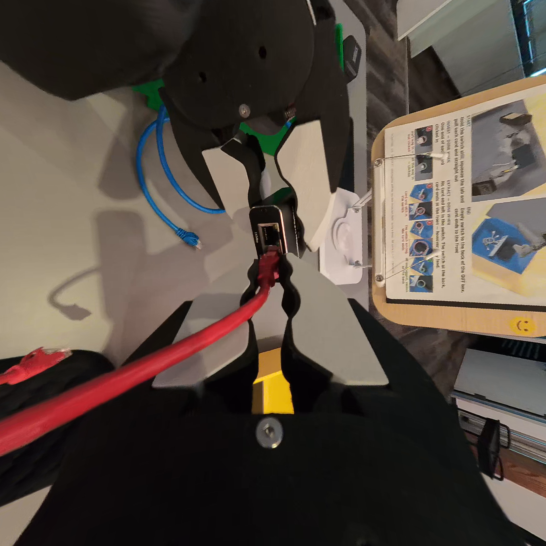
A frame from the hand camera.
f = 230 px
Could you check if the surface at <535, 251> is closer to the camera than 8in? no
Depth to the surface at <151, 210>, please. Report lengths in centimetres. roughly 29.6cm
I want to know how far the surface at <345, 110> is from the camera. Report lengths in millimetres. roughly 108mm
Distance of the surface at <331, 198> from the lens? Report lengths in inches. roughly 5.5in
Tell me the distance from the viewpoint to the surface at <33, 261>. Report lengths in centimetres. roughly 23.0cm
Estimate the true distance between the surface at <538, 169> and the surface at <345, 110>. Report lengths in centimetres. roughly 36.5cm
